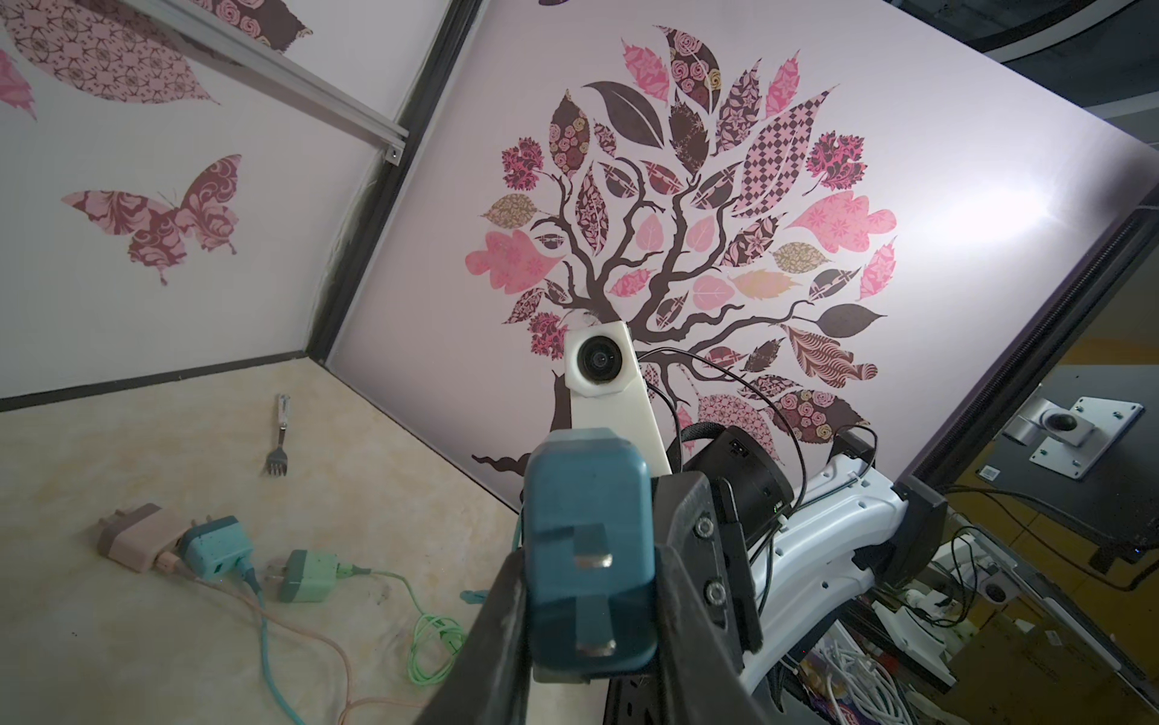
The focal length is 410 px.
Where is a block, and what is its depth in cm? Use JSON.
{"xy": [590, 502], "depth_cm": 8.3}
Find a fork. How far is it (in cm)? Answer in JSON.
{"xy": [279, 457], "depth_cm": 53.9}
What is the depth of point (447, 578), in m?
0.53
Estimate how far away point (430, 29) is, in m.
0.68
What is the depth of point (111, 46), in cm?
39.2
